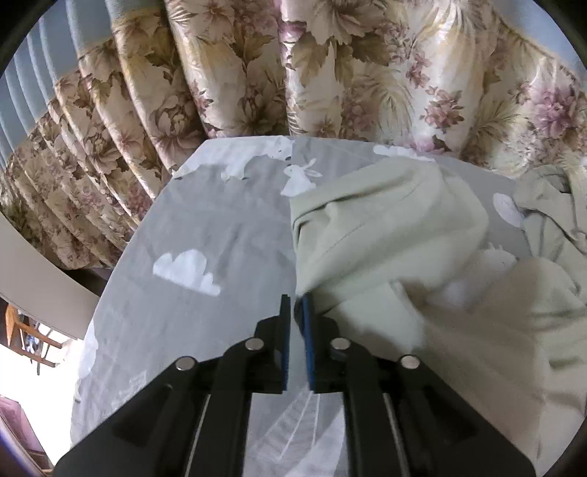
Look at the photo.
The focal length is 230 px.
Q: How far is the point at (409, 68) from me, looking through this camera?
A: About 20.5 centimetres.
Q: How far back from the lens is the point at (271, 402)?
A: 11.7 centimetres or so.
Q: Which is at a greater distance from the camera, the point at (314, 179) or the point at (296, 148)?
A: The point at (296, 148) is deeper.
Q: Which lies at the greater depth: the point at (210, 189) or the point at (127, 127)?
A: The more distant is the point at (127, 127).
